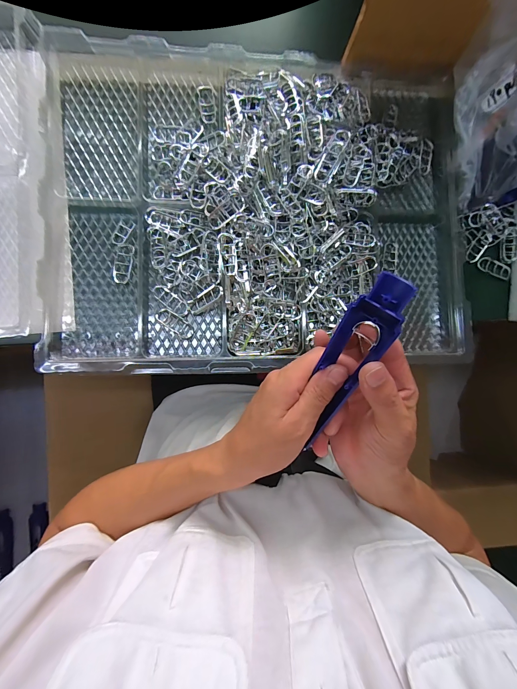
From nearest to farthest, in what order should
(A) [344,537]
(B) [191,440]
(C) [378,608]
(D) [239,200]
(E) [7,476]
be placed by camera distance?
1. (C) [378,608]
2. (A) [344,537]
3. (D) [239,200]
4. (B) [191,440]
5. (E) [7,476]

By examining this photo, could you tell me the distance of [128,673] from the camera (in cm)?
16.6

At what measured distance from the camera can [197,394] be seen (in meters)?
0.512

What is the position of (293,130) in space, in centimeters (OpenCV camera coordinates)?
(4.5, -27.9, 37.2)

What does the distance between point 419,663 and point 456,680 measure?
0.78 inches

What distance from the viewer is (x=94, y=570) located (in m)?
0.244

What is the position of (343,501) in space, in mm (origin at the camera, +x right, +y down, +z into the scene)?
(91, 167, 304)

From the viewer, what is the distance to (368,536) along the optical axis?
280mm

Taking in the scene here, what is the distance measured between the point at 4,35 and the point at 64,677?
0.677 meters

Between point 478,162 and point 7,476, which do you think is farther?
point 7,476

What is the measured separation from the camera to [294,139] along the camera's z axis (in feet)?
1.218

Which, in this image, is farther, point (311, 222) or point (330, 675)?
point (311, 222)

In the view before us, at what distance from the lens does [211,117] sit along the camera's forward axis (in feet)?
1.311

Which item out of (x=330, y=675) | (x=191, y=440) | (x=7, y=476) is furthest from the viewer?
(x=7, y=476)

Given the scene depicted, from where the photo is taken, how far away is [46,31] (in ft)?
1.224

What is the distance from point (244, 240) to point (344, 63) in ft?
1.032

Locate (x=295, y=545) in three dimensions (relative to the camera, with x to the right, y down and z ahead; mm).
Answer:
(34, 185, 262)

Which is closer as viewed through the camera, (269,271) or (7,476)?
(269,271)

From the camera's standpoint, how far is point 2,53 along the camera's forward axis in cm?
37.9

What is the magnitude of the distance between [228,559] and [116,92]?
0.573m

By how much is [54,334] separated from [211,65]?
1.403 feet

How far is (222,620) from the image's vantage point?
201 mm

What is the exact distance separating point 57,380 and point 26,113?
0.373 meters
